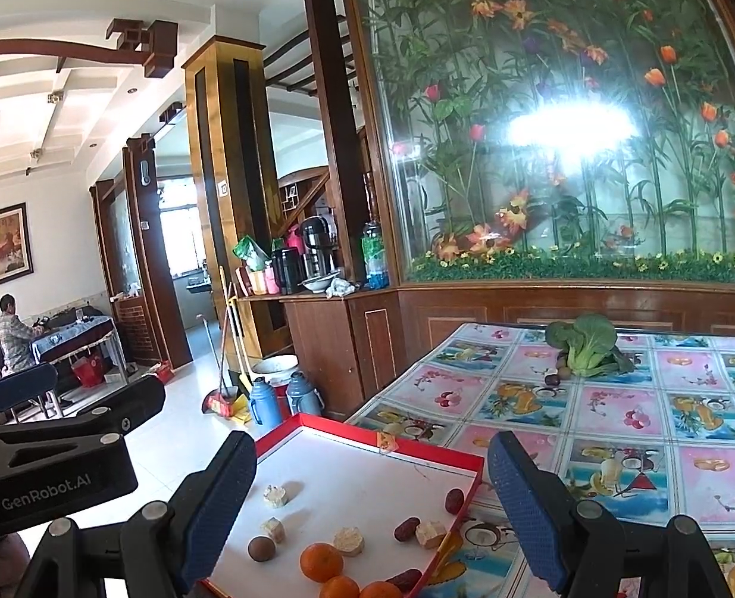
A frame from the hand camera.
Prompt: Estimate the camera's range to the round brown fruit seen at column 260, row 549. Report lengths in meters.
Response: It's about 0.24 m away.

Prompt: Estimate how far from the lens the point at column 285, row 89 is. Report lengths in meters.
Response: The camera is 3.52 m from the point at column 285, row 89.

Prompt: Tell me how much more distant the red-rimmed white tray seen at column 436, row 451 is than the point at column 453, row 502. Report lengths in meters.
Response: Looks like 0.07 m.

Prompt: From where the camera sits, does the leafy green vegetable seen at column 585, row 345 lie nearer than the point at column 363, row 243? Return a boolean.
Response: True

Prompt: Is the point at column 350, row 401 or the point at column 64, row 396 the nearer one?
Response: It's the point at column 350, row 401.

Prompt: What's nearer the camera in this picture, the point at column 277, row 62 or the point at column 432, row 90?
Response: Should be the point at column 432, row 90.

Prompt: How far is the leafy green vegetable seen at column 585, row 345 away from the round brown fruit seen at column 260, row 549, in meters?
Response: Close to 0.51 m.

